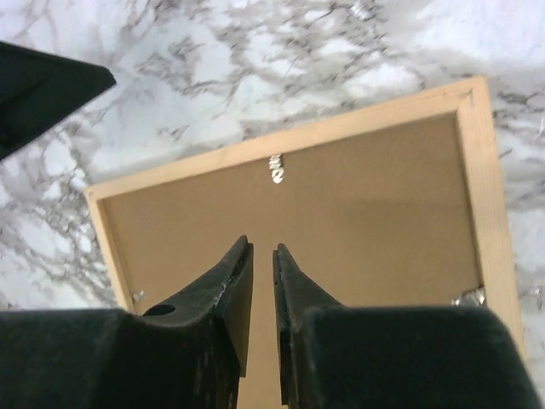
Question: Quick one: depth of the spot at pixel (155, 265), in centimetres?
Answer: 31.2 centimetres

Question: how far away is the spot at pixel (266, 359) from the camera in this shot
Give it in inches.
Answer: 11.4 inches

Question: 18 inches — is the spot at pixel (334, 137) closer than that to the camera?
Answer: Yes

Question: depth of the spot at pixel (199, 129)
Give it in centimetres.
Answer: 26.9 centimetres

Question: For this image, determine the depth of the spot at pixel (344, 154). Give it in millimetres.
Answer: 213 millimetres

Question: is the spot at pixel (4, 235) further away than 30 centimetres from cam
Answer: Yes

